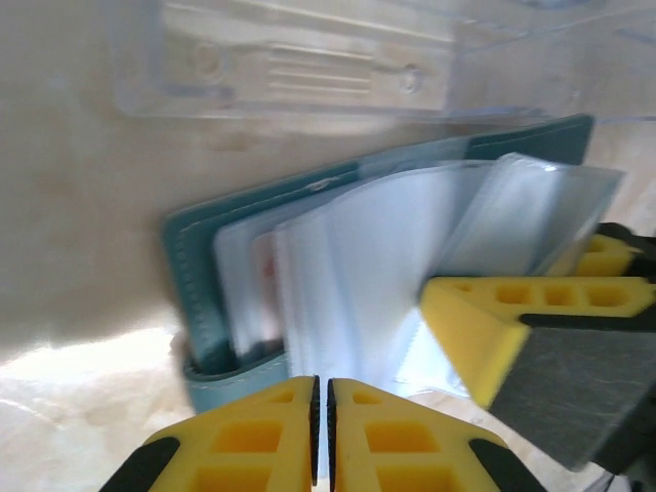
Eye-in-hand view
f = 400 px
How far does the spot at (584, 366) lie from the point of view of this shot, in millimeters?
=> The distance between the lens and the spot at (584, 366) is 104 millimeters.
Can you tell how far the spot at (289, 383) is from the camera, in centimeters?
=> The distance from the camera to the spot at (289, 383) is 8.5 centimeters.
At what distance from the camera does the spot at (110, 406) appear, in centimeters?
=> The spot at (110, 406) is at a depth of 10.3 centimeters.
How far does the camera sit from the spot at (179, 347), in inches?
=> Seen from the camera, the spot at (179, 347) lies at a depth of 4.3 inches.
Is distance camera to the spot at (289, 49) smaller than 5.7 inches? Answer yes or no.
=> Yes
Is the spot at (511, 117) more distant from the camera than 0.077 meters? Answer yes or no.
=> Yes
